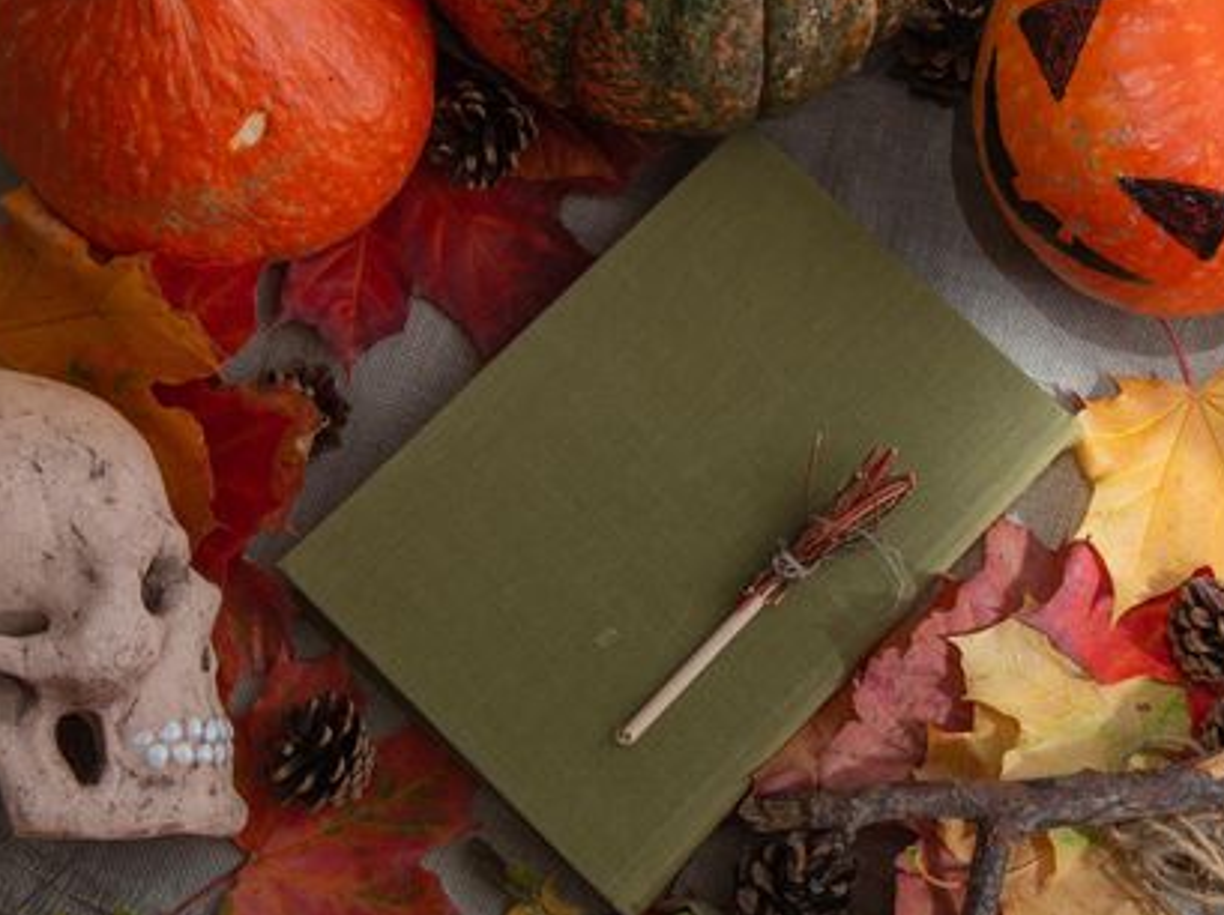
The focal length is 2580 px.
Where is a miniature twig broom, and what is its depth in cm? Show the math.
Pixel: (788, 572)
Edge pixels: (617, 743), (896, 456)
Span in pixels = sqrt((896 - 617)**2 + (743 - 456)**2) = 400 px
Real span ~ 13.2 cm
Distance = focal length * real span / span in pixels = 2580 * 13.2 / 400 = 85.1 cm
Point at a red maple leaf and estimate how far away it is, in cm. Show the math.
Pixel: (441, 264)
Edge pixels: (285, 303), (570, 234)
Span in pixels = sqrt((570 - 285)**2 + (303 - 234)**2) = 293 px
Real span ~ 10.0 cm
Distance = focal length * real span / span in pixels = 2580 * 10.0 / 293 = 88.1 cm
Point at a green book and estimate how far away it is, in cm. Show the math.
Pixel: (674, 512)
Edge pixels: (453, 746), (902, 267)
Span in pixels = sqrt((902 - 453)**2 + (746 - 267)**2) = 657 px
Real span ~ 22.0 cm
Distance = focal length * real span / span in pixels = 2580 * 22.0 / 657 = 86.4 cm
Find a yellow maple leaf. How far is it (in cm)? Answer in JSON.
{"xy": [88, 336], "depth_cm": 82.6}
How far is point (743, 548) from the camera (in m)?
0.87
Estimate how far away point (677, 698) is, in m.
0.85
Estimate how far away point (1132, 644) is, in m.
0.88
